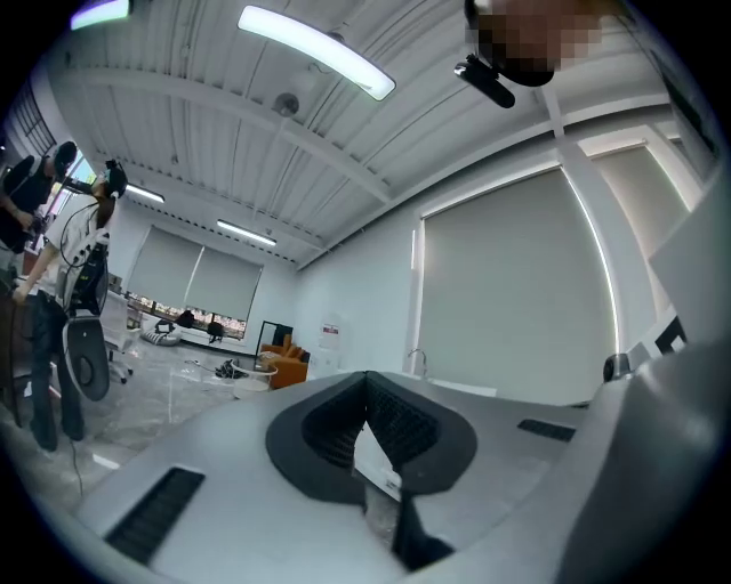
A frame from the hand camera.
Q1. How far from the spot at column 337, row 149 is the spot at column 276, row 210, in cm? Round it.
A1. 168

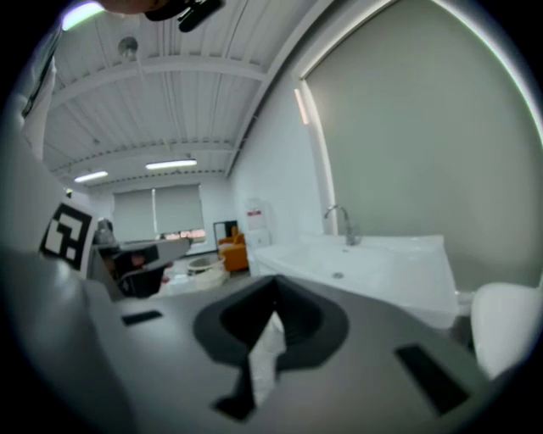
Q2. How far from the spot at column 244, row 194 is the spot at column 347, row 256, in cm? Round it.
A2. 254

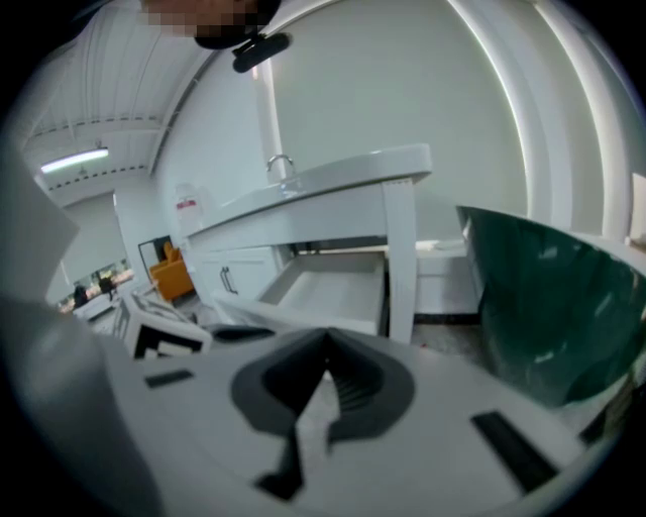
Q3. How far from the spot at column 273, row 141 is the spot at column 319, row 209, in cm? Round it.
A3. 97

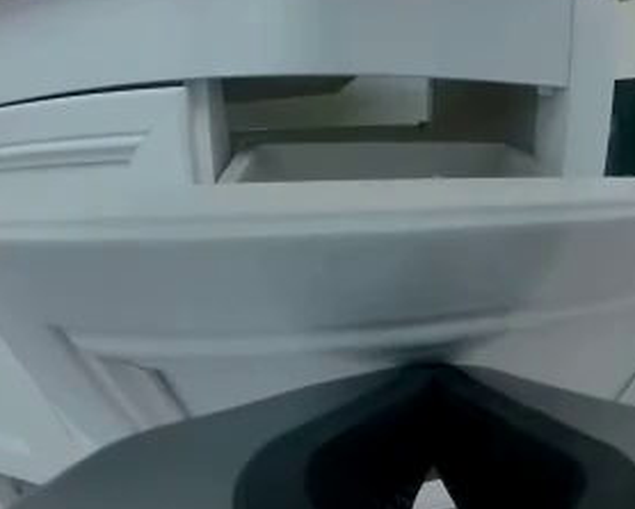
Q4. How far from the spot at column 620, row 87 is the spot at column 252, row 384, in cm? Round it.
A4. 52

